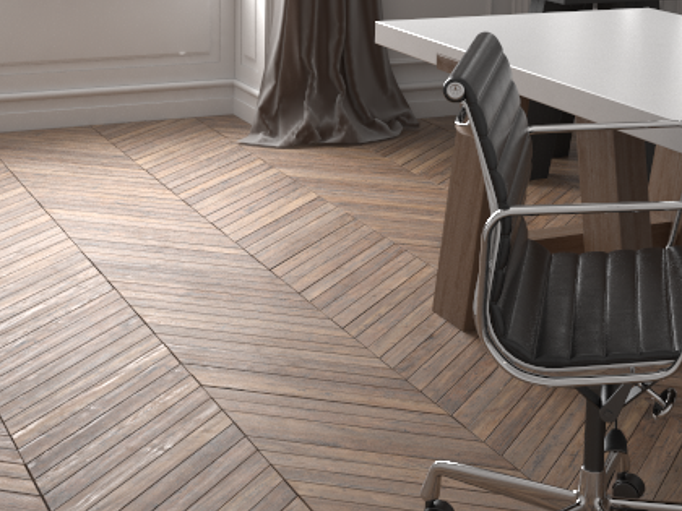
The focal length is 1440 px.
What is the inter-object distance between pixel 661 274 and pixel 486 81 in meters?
0.50

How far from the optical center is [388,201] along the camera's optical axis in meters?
4.88

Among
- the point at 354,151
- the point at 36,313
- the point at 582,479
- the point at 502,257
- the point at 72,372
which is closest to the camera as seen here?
the point at 502,257

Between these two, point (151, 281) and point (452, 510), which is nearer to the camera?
point (452, 510)

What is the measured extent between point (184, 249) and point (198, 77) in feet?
6.17

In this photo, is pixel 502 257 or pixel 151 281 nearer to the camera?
pixel 502 257

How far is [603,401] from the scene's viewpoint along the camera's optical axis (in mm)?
2277

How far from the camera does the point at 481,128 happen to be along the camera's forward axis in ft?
6.93

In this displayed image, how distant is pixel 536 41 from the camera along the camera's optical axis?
11.5 feet

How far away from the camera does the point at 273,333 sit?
3.71 m

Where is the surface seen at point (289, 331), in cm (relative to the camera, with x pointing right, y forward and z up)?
(-13, 372, -19)

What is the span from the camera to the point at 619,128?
2.58 m

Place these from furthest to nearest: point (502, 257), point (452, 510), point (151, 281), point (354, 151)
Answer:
point (354, 151) > point (151, 281) > point (452, 510) > point (502, 257)

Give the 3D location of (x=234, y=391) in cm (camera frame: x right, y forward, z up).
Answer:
(-24, 336, -30)

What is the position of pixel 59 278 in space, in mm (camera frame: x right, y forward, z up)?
(-778, 4111, -55)

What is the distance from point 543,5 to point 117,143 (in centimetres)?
177

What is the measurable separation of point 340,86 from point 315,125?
0.19m

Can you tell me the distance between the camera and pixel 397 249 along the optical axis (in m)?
4.38

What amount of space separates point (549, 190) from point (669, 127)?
248 cm

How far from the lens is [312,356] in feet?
11.7

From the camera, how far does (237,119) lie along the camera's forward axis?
240 inches

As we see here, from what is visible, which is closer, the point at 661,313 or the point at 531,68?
the point at 661,313

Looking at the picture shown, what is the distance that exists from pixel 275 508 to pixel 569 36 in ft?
4.78
